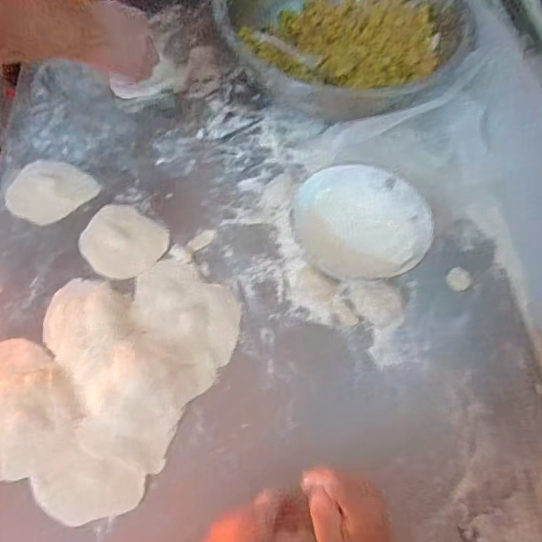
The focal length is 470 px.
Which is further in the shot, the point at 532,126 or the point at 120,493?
the point at 532,126

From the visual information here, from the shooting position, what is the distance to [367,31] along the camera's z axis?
78.9cm

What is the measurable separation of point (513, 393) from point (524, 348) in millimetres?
66

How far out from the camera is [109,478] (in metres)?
0.48

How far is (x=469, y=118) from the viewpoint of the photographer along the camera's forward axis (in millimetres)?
706

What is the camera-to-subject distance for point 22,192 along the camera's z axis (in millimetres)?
650

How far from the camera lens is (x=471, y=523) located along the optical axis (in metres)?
0.49

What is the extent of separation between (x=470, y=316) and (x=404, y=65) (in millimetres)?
394

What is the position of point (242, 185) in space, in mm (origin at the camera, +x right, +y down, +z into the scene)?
(-43, -124, 690)

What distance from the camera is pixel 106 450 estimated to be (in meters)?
0.48

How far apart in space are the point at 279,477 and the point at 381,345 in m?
0.20

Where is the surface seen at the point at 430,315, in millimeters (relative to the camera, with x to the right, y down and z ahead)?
(200, 57, 606)

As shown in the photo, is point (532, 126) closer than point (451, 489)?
No

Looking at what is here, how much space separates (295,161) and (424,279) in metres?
0.26

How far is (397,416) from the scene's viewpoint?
1.790 ft

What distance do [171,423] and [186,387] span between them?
0.04 meters

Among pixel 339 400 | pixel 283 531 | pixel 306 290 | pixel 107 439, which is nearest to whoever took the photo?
pixel 283 531

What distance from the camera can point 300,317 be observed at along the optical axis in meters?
0.59

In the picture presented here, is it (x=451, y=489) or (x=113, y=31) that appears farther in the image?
(x=113, y=31)

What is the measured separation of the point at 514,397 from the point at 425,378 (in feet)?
0.33

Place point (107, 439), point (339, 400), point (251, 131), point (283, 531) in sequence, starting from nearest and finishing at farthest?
1. point (283, 531)
2. point (107, 439)
3. point (339, 400)
4. point (251, 131)

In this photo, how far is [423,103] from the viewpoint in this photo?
0.67 meters

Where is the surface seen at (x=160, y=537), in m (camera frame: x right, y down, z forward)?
(-0.111, 0.268, 0.462)
